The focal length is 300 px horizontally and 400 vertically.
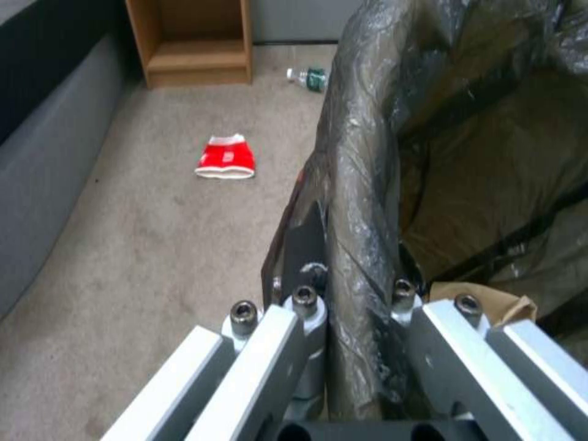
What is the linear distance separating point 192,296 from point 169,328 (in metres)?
0.066

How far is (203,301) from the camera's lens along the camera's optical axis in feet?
2.068

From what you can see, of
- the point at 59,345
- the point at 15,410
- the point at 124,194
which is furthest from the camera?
the point at 124,194

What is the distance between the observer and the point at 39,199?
670 millimetres

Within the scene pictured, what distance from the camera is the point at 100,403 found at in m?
0.515

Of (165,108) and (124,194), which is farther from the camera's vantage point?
(165,108)

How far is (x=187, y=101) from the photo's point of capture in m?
1.102

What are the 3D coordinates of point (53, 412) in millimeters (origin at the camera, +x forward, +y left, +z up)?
(508, 405, -236)

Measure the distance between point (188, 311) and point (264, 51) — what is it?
1.032 m

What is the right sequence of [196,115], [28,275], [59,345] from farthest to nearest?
[196,115], [28,275], [59,345]

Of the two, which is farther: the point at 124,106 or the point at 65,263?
the point at 124,106

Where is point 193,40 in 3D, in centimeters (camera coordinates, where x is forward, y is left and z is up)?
(126.5, 42.2, 58.3)

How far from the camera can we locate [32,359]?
55.9 cm

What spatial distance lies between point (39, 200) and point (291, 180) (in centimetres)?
59.0

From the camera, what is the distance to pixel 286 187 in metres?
0.833

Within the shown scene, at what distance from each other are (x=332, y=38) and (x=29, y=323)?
4.344ft

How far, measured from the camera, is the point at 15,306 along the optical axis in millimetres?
622

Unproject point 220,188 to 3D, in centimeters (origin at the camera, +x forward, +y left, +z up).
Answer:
(83.1, 20.0, 7.5)

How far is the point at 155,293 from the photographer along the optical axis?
0.640m

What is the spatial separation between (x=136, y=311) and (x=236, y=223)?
0.265m

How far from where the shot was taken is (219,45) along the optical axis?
1.231m

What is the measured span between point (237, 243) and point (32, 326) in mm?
421

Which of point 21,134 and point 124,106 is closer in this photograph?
point 21,134
